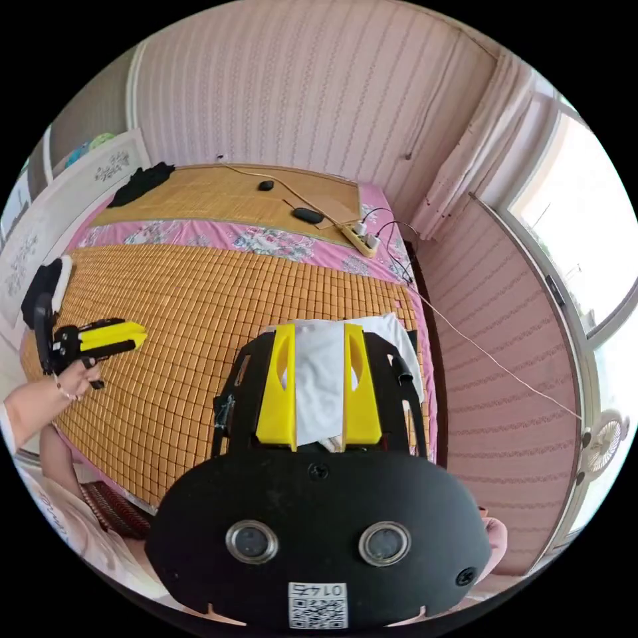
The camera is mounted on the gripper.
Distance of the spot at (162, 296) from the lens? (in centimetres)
approx. 41.4 cm

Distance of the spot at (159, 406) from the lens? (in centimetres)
approx. 29.3 cm

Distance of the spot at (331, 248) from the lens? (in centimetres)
approx. 64.5 cm

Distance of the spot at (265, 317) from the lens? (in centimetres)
approx. 45.2 cm

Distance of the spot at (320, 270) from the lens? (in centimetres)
approx. 57.2 cm

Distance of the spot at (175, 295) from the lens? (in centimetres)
approx. 42.5 cm

